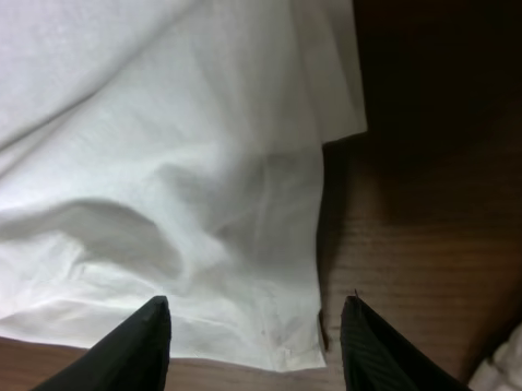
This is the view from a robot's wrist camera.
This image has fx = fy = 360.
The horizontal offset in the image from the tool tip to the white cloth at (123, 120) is 4.6 centimeters left.
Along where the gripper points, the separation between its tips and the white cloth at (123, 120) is 5.0 centimeters.
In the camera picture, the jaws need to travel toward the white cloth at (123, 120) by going up.
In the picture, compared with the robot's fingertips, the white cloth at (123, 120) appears higher.
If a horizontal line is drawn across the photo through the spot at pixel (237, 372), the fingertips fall above it.
